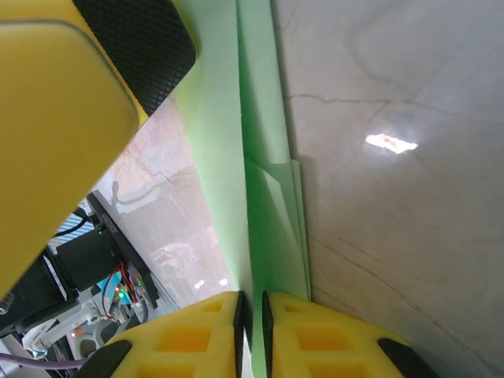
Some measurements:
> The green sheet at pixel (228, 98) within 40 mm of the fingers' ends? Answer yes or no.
No.
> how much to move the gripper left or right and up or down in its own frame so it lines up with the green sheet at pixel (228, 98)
6 mm to the left, 60 mm up.
